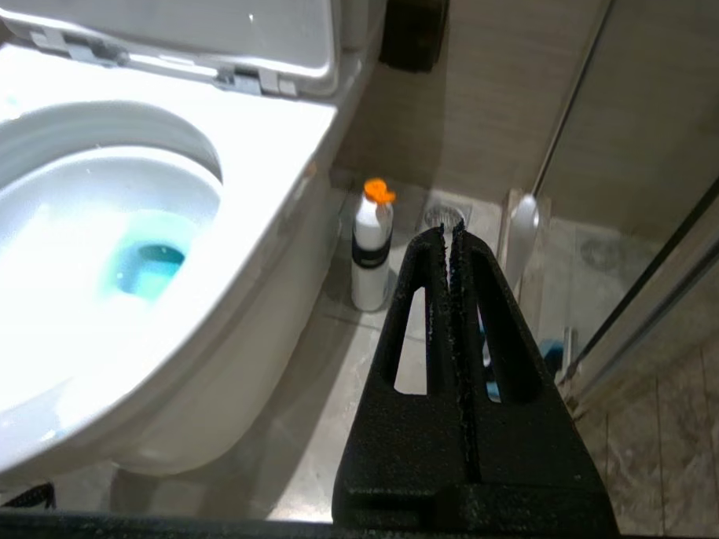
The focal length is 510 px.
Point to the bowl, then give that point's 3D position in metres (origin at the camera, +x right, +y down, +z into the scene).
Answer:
(276, 175), at (-0.083, -0.095, 0.517)

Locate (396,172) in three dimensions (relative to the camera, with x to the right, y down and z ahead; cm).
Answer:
(8.1, -20.8, 108.1)

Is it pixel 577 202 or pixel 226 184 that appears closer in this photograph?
pixel 226 184

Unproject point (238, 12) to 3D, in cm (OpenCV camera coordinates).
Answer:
(-12.0, -25.7, 51.2)

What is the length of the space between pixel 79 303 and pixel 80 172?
0.510ft

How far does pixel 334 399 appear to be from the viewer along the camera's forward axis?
807 millimetres

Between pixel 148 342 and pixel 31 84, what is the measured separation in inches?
14.75

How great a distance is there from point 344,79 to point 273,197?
188 mm

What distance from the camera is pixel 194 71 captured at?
1.904 ft

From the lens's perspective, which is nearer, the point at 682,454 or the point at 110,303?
the point at 110,303

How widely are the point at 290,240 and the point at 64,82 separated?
0.309m

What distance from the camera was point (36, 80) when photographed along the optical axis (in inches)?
23.19

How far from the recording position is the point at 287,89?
56.8 cm

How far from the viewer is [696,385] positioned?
80.8 centimetres

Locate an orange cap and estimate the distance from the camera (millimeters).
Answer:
(376, 191), 696 millimeters

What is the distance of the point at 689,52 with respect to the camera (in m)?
0.696

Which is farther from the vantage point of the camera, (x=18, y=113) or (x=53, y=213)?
(x=53, y=213)

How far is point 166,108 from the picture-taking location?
56.5 centimetres

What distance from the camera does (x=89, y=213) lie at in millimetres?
644
